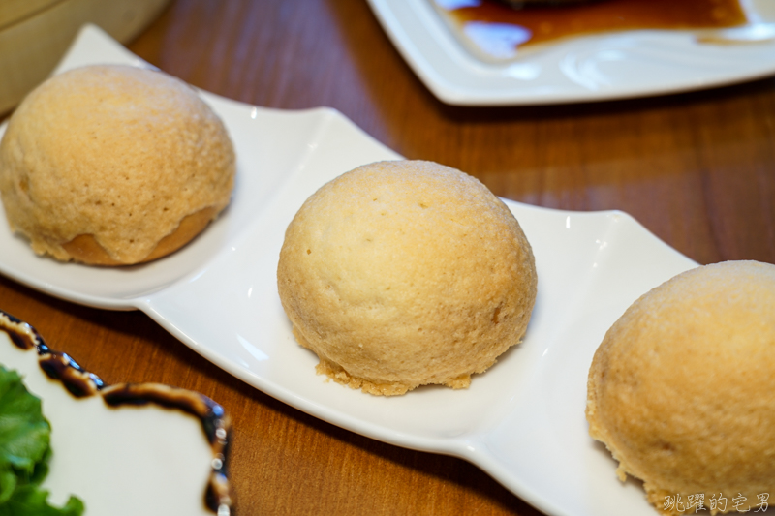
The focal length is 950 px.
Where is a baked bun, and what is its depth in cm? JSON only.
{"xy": [405, 277], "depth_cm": 25.1}
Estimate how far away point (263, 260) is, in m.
0.302
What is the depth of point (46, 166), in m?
0.290
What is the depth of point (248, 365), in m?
0.269
